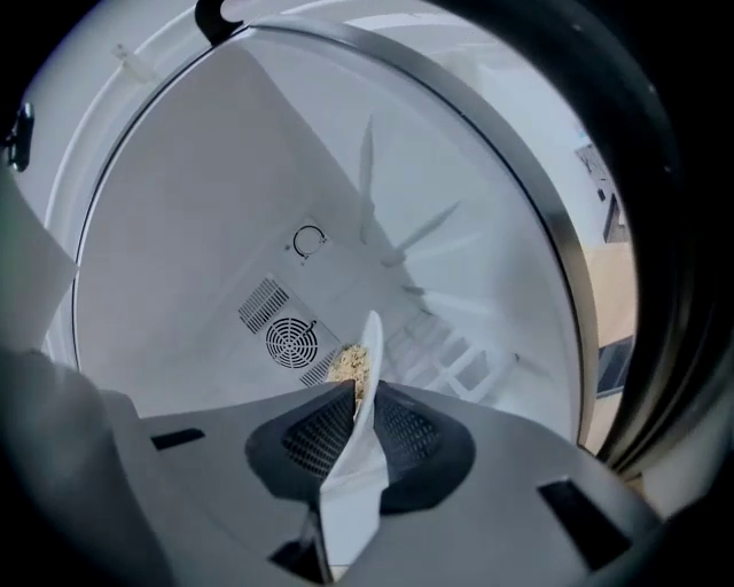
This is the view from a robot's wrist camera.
* **the spot at x=302, y=198 z-depth:** 19.9 centimeters
* **camera range to the spot at x=256, y=209:** 15.6 centimeters
* **range to the spot at x=365, y=242:** 20.3 centimeters
* **the spot at x=217, y=378/the spot at x=387, y=171 farther from lens:** the spot at x=217, y=378
* **depth of the spot at x=418, y=286:** 15.5 centimeters
